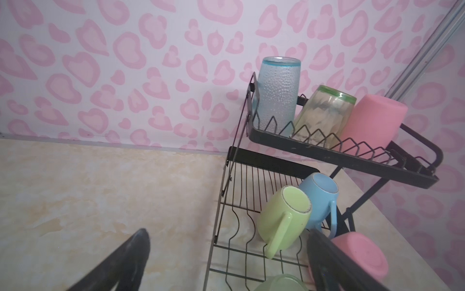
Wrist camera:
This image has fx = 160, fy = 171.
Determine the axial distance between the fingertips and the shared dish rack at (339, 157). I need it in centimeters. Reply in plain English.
The forward offset of the shared dish rack at (339, 157) from the gripper's fingertips along the tool axis is 12.1cm.
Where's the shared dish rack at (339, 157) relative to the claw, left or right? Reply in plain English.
The shared dish rack at (339, 157) lies to the gripper's right.
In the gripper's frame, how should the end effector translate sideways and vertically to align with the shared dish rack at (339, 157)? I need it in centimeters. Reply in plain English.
To center the shared dish rack at (339, 157) on the tool axis, the gripper moves 14.7cm right and 2.1cm down.
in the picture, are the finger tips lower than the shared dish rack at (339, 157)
Yes.
